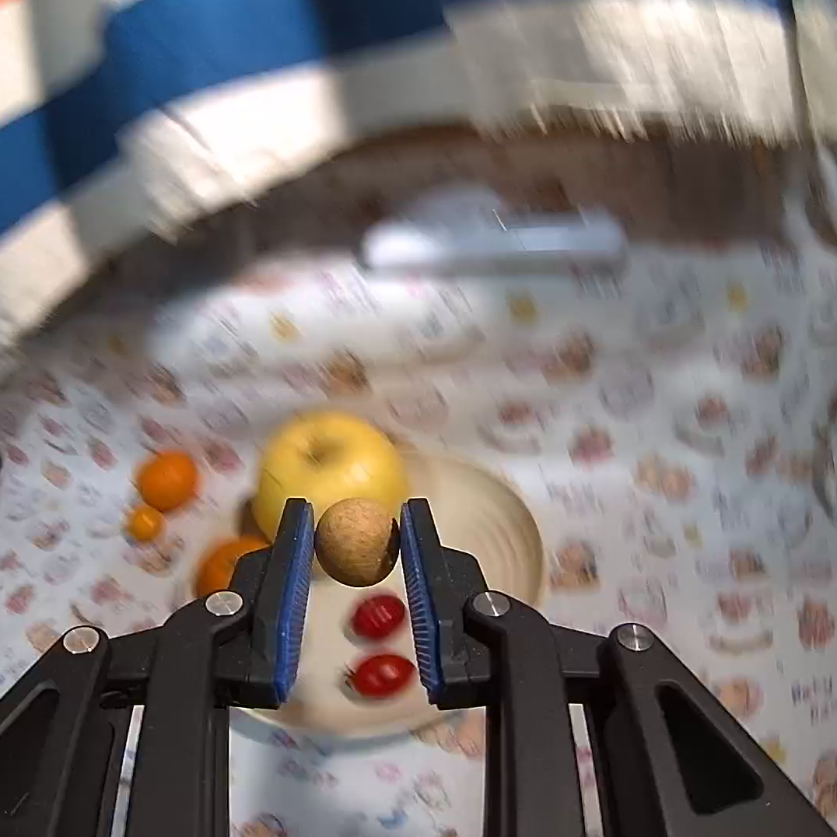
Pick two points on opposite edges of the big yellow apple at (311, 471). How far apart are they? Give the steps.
True span ≈ 7.5 cm
Edge pixels: (258, 481), (399, 456)
Span in pixels = √((399 - 258)² + (481 - 456)²) = 143 px
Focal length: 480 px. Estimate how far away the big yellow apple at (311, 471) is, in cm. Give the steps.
Distance = focal length × true span / span in pixels = 480 × 7.5 / 143 = 25.2 cm
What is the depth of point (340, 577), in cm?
12.2
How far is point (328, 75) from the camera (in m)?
0.217
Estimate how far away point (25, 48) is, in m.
0.169
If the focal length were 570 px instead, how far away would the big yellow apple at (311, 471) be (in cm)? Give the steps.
Distance = focal length × true span / span in pixels = 570 × 7.5 / 143 = 29.9 cm
